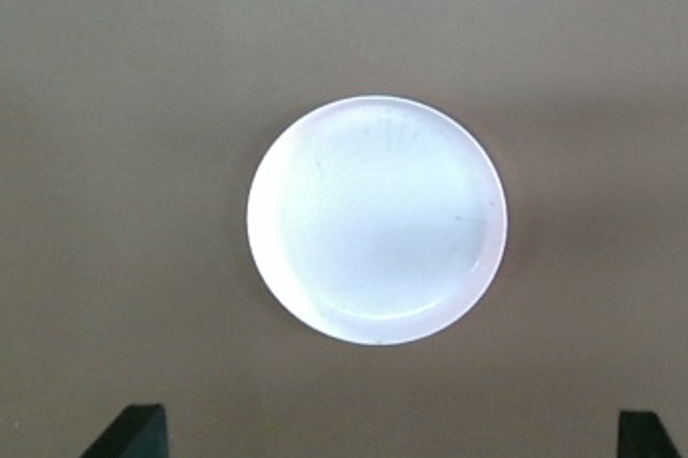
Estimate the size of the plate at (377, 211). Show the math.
True size ~ 18.5 cm
Edges: (248, 220), (506, 220)
Size in pixels = 506 - 248 = 258 px
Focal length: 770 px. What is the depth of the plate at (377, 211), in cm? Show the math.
Distance from the camera = focal length * true size / size in pixels = 770 * 18.5 / 258 = 55.2 cm
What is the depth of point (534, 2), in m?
0.537
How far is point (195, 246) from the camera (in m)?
0.567
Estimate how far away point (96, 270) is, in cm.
57.0
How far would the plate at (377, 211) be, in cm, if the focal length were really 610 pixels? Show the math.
Distance from the camera = focal length * true size / size in pixels = 610 * 18.5 / 258 = 43.7 cm
